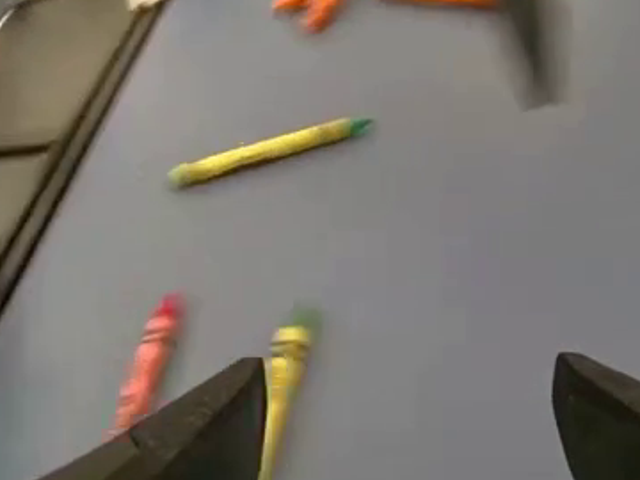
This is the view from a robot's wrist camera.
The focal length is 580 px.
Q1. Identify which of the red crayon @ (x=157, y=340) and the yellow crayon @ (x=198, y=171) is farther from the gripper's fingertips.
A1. the yellow crayon

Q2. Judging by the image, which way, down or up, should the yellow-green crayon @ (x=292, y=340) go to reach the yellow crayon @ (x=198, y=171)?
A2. up

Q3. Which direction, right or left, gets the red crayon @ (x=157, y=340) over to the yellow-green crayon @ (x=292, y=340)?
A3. right

